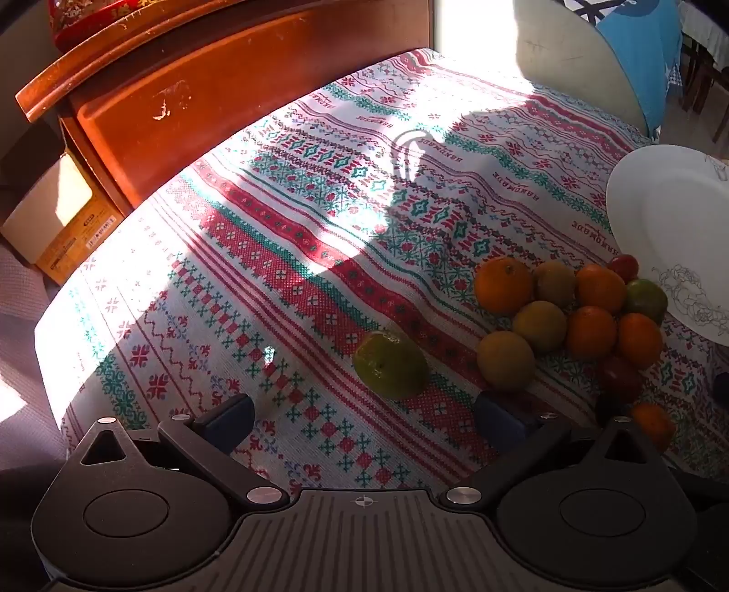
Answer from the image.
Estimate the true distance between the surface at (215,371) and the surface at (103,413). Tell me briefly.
Around 3.4in, point to point.
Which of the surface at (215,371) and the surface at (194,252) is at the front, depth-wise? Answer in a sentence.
That would be the surface at (215,371).
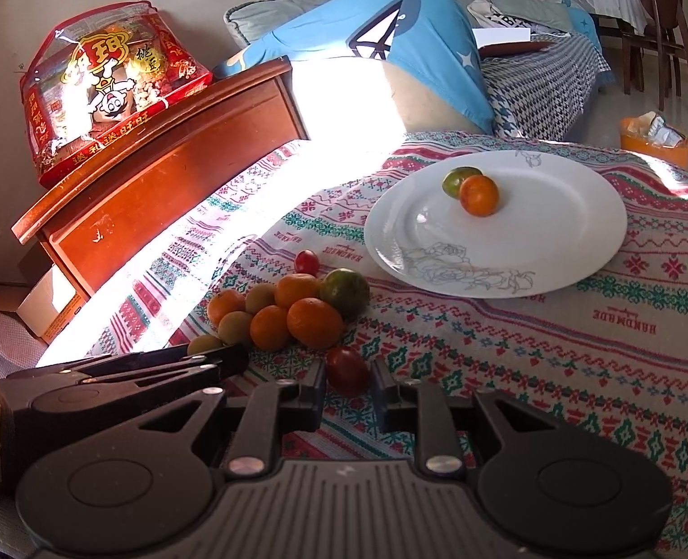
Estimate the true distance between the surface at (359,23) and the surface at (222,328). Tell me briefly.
Around 15.9in, point to point.
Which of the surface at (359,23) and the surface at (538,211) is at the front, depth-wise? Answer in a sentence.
That would be the surface at (538,211).
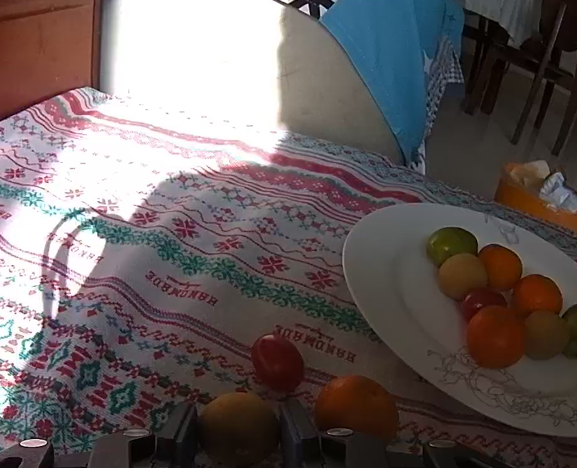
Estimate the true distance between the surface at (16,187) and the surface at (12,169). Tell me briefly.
Around 1.2in, point to point.
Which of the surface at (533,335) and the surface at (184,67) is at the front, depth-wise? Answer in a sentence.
That would be the surface at (533,335).
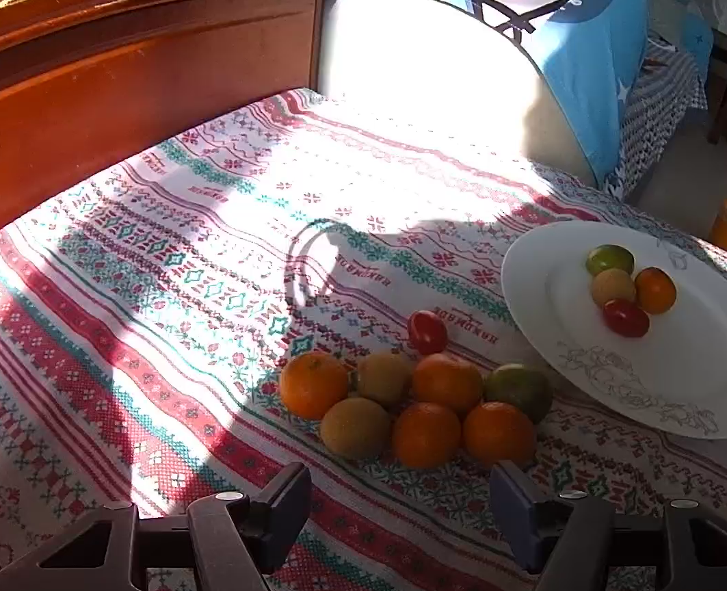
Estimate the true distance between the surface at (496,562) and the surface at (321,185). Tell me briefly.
Around 11.6in, point to point.
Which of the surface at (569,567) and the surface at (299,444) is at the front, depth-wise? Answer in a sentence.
That would be the surface at (569,567).
